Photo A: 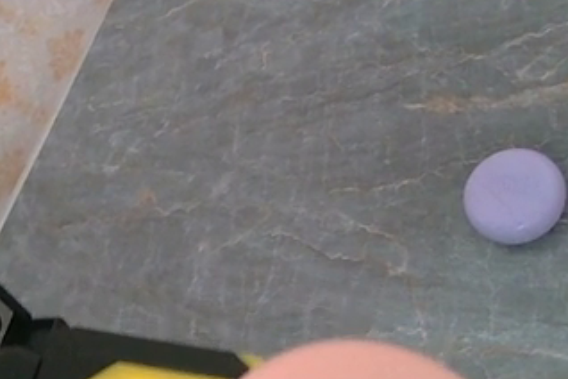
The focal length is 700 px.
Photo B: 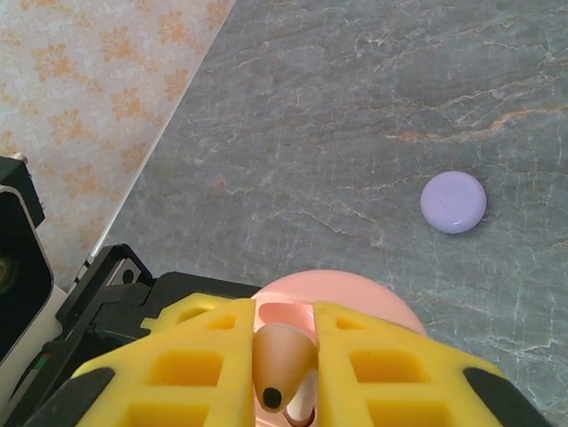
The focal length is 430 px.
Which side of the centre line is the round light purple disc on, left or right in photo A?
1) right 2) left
1)

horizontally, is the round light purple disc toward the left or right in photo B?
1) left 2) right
2)

